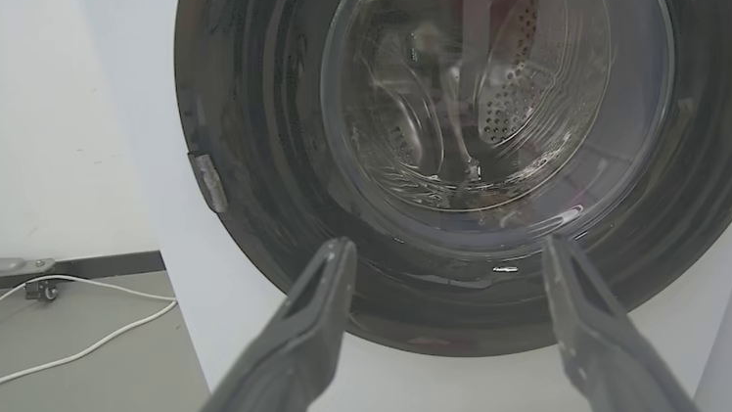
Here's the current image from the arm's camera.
proximity winner the point at (90, 223) vs the point at (341, 217) = the point at (341, 217)
point-to-point distance the point at (653, 292)–the point at (90, 223) = 113.4 centimetres
Distance (the point at (341, 217), the point at (360, 15)) = 17.1 centimetres
the point at (221, 291) z distance from camera = 48.9 centimetres
